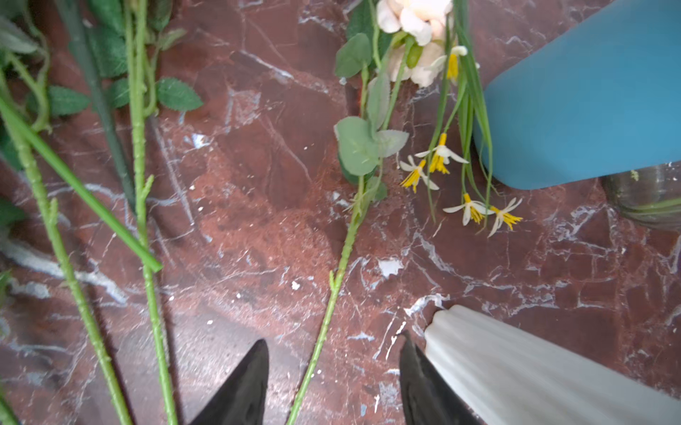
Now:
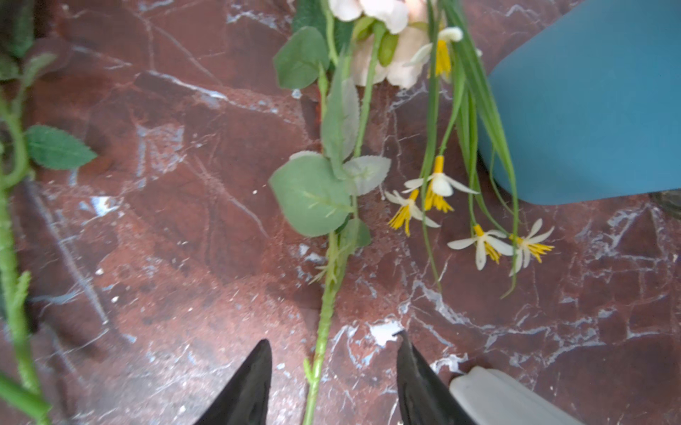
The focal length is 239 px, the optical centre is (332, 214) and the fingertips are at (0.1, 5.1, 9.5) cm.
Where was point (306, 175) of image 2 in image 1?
[354, 130]
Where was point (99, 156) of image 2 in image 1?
[203, 105]
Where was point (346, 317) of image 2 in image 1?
[362, 251]
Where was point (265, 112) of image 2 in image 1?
[318, 91]
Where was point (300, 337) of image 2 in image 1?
[326, 259]
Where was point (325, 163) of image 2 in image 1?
[366, 126]
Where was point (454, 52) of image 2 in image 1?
[461, 63]
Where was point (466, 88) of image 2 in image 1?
[467, 89]
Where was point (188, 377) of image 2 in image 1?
[244, 273]
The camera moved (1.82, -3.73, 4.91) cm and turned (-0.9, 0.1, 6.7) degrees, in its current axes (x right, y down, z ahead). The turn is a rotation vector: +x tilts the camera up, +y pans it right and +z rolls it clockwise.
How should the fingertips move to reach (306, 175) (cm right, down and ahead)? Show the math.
Match in image 1: (354, 130)
Lens distortion: small, but non-square pixels can throw off triangulation
Estimated depth ~ 9.9 cm
Right of the camera = (x - centre x) * depth / focal length = (306 - 332) * 9.9 / 239 = -1.1 cm
Down from the camera = (y - centre y) * depth / focal length = (175 - 214) * 9.9 / 239 = -1.6 cm
From the fingertips = (right, down, depth) - fingertips = (-1.1, -1.6, 9.9) - (0.1, 5.1, 9.5) = (-1.2, -6.7, 0.4) cm
If I closed now, would that point be between the fingertips? no
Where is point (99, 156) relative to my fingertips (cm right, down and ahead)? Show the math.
Match in image 1: (203, 105)
Lens distortion: small
Without the rotation = (203, 105) rotated by (0.9, -0.1, -6.7) degrees = (189, 116)
Shift in x = 189 - 99 = 90 px
Pixels from centre = 189 - 332 = -143 px
Depth = (focal length * move right - pixels from centre * move ahead) / shift = (239 * 1.82 - (-143) * 4.91) / 90 = (434.98 - (-702.13)) / 90 = 1137.11 / 90 = 12.6 cm
Right of the camera ~ -12.3 cm
Down from the camera ~ -2.9 cm
From the fingertips = (right, down, depth) - fingertips = (-12.3, -2.9, 12.6) - (0.1, 5.1, 9.5) = (-12.4, -8.0, 3.1) cm
If I closed now, would that point be between the fingertips? no
